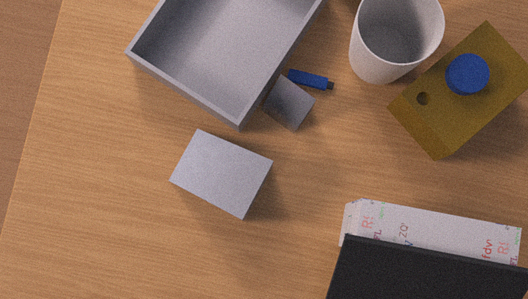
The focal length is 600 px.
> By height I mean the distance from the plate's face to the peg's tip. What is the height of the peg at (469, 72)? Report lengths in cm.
1.3 centimeters.
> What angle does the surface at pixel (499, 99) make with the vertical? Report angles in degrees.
90 degrees.
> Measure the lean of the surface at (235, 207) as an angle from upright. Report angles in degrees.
55 degrees.
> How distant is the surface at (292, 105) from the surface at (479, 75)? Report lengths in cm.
17.6 centimeters.
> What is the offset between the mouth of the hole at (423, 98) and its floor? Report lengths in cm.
0.7 centimeters.
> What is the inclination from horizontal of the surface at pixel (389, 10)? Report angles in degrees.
85 degrees.
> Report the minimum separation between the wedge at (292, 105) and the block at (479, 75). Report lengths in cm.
7.6 centimeters.
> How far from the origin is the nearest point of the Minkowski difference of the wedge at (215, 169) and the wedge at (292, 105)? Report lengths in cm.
4.2 centimeters.
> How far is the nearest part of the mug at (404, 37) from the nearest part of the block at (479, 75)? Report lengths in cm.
0.9 centimeters.
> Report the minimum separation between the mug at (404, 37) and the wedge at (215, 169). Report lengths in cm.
12.5 centimeters.
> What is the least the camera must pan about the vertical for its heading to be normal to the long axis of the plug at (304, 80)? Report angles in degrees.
15 degrees.
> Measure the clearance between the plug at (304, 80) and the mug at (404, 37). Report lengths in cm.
2.4 centimeters.
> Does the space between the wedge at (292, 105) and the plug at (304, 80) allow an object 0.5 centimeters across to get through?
Yes.
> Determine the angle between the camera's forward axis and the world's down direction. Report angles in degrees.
8 degrees.
